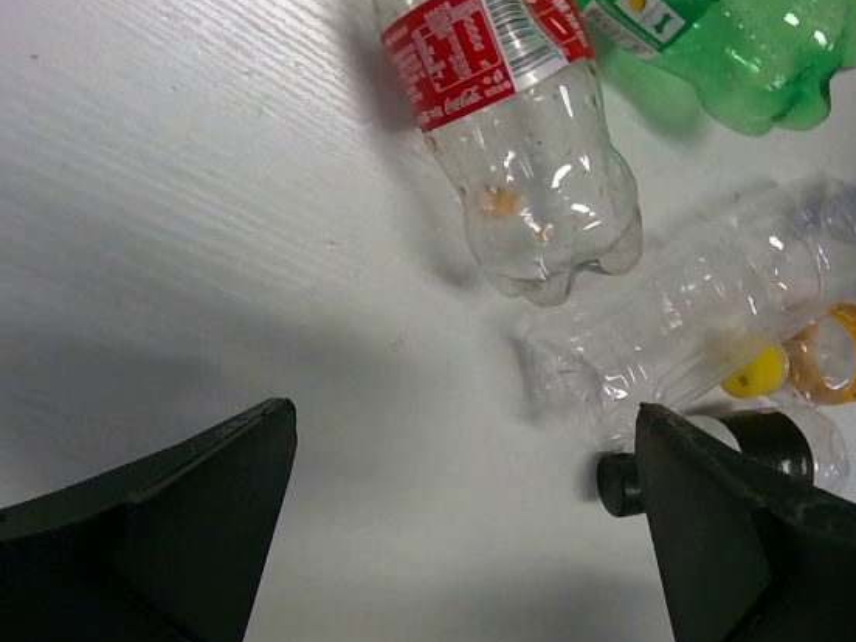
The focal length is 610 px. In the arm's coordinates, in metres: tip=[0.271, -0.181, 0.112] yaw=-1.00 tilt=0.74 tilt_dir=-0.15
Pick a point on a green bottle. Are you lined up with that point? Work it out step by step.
Green bottle: at (760, 37)
Where the gripper would land if lowered vertically: (337, 312)
Gap right in the image: about 0.133 m
Gap up in the image: about 0.094 m
Image right, in the arm's axes = (cos(yaw), sin(yaw)) = (cos(-1.00), sin(-1.00)) = (0.540, -0.841)
Image up, in the arm's axes = (-sin(yaw), cos(yaw)) = (0.841, 0.540)
Move = gap right * image right + gap up * image up = 0.133 * (0.540, -0.841) + 0.094 * (0.841, 0.540) = (0.151, -0.061) m
New position = tip + move = (0.271, -0.181) + (0.151, -0.061) = (0.422, -0.242) m
Distance to move = sqrt(0.151^2 + (-0.061)^2) = 0.163 m
Lined up (within 0.02 m)? 0.163 >= 0.02, so no
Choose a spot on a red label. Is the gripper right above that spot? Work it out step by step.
Red label: at (470, 48)
Where the gripper would land if lowered vertically: (337, 312)
Gap right in the image: about 0.024 m
Gap up in the image: about 0.086 m
Image right, in the arm's axes = (cos(yaw), sin(yaw)) = (cos(-1.00), sin(-1.00)) = (0.540, -0.841)
Image up, in the arm's axes = (-sin(yaw), cos(yaw)) = (0.841, 0.540)
Move = gap right * image right + gap up * image up = 0.024 * (0.540, -0.841) + 0.086 * (0.841, 0.540) = (0.085, 0.026) m
New position = tip + move = (0.271, -0.181) + (0.085, 0.026) = (0.356, -0.155) m
Distance to move = sqrt(0.085^2 + 0.026^2) = 0.089 m
Lined up (within 0.02 m)? 0.089 >= 0.02, so no
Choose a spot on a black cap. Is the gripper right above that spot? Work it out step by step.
Black cap: at (617, 483)
Where the gripper would land if lowered vertically: (337, 312)
Gap right in the image: about 0.127 m
Gap up in the image: about -0.103 m
Image right, in the arm's axes = (cos(yaw), sin(yaw)) = (cos(-1.00), sin(-1.00)) = (0.540, -0.841)
Image up, in the arm's axes = (-sin(yaw), cos(yaw)) = (0.841, 0.540)
Move = gap right * image right + gap up * image up = 0.127 * (0.540, -0.841) + (-0.103) * (0.841, 0.540) = (-0.018, -0.162) m
New position = tip + move = (0.271, -0.181) + (-0.018, -0.162) = (0.253, -0.343) m
Distance to move = sqrt((-0.018)^2 + (-0.162)^2) = 0.163 m
Lined up (within 0.02 m)? 0.163 >= 0.02, so no
